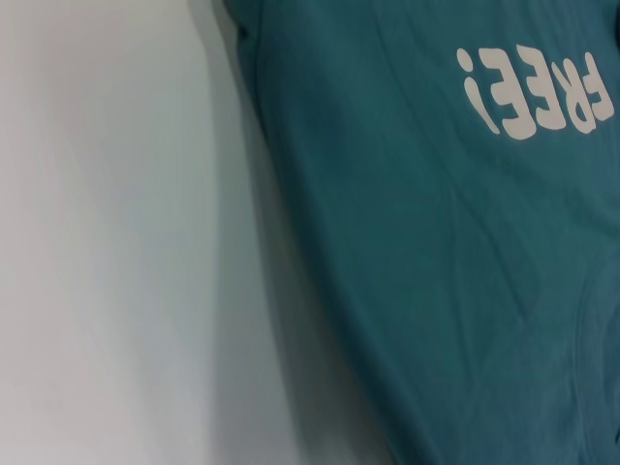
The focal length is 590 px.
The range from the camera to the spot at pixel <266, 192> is 21.6 cm.
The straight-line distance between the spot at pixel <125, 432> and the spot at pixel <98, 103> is 9.9 cm.
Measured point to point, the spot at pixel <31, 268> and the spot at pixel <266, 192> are 8.5 cm apart.
